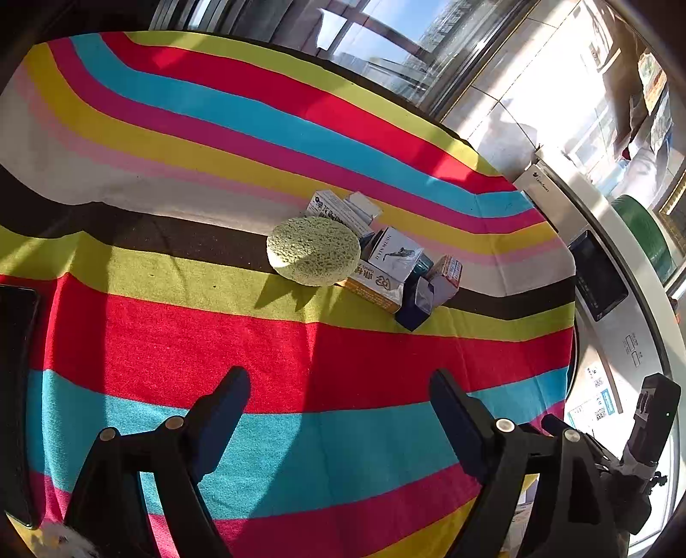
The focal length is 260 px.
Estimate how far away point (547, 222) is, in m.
0.387
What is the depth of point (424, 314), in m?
0.232
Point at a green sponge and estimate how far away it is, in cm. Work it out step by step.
Position in the image: (311, 250)
Edge pixels: (267, 251), (360, 251)
Apparent size = 360 − 267 = 93 px
True size ≈ 7.6 cm
Depth = focal length × true size ÷ apparent size = 260 × 7.6 ÷ 93 = 21.2 cm
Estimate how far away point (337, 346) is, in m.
0.198
